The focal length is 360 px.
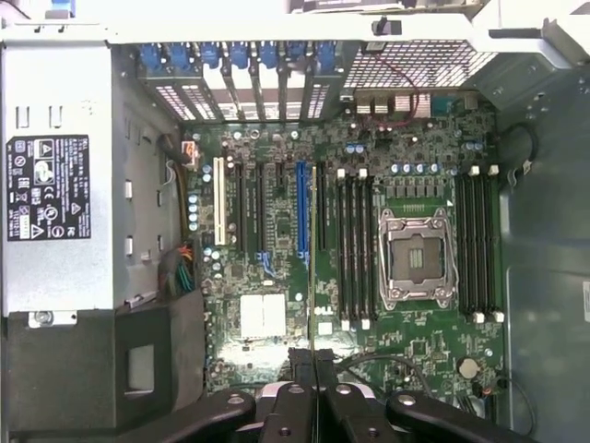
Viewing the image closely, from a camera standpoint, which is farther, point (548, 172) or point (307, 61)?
point (548, 172)

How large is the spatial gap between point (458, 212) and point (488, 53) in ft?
0.508

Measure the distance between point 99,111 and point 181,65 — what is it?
0.067m

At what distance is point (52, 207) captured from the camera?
22.1 centimetres

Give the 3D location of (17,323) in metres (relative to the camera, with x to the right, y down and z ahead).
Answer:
(-0.169, 0.059, 0.219)

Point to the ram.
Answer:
(312, 258)

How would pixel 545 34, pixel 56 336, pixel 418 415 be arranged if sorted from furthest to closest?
pixel 545 34
pixel 56 336
pixel 418 415

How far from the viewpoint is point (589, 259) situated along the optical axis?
268 mm

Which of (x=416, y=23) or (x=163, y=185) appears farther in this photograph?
(x=163, y=185)

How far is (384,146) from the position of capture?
375 mm

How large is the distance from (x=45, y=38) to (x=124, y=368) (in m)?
0.212

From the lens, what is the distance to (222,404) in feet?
0.291

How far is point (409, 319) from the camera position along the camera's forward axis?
0.372m

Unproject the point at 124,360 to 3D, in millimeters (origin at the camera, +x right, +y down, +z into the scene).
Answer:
(-108, 86, 230)

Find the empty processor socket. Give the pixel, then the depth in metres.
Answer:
[417, 256], 0.371 metres

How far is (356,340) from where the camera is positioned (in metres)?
0.369

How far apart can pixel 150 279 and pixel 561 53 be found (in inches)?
13.31

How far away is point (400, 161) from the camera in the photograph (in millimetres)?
376

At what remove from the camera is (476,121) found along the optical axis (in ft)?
1.247
